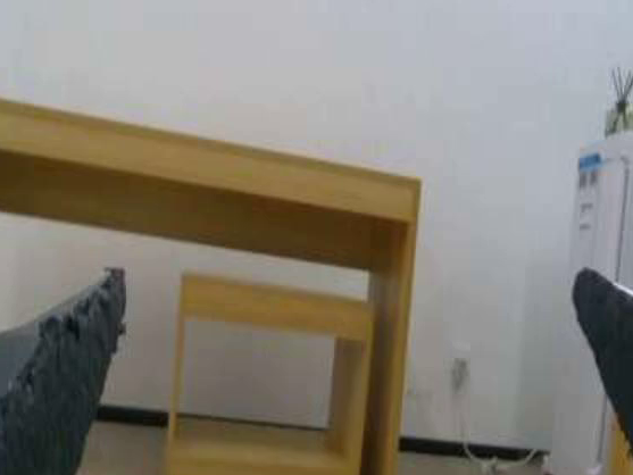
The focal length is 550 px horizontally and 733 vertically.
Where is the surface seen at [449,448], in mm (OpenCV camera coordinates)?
(557, 667, 2260)

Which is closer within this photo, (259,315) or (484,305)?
(259,315)

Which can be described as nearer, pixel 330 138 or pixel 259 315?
pixel 259 315

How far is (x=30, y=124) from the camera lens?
1.419 metres

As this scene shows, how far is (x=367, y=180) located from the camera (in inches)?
62.85

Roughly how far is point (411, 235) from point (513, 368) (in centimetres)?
102.0

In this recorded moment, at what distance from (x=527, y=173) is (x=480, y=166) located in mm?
223

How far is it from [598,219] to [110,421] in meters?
1.829

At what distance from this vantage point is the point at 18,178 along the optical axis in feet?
5.361

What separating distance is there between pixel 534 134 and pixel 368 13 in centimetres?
81.3

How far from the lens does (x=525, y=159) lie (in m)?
2.364

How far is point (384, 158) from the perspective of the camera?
7.339ft

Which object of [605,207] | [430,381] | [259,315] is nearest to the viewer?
[259,315]

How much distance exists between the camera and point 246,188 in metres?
1.525

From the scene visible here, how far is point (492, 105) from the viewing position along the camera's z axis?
91.96 inches

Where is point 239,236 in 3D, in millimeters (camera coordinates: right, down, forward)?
(-260, 1, 1823)

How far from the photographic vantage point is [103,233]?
2.049 meters

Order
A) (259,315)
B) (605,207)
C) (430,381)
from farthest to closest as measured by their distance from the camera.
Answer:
(430,381) > (605,207) > (259,315)

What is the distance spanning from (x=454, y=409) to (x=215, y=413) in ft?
3.256

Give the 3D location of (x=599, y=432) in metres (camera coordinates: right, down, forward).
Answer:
(0.940, 0.488, 1.789)

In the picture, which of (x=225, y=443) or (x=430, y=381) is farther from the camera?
(x=430, y=381)

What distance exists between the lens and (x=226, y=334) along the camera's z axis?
6.859 ft

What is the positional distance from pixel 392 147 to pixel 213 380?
3.268 feet
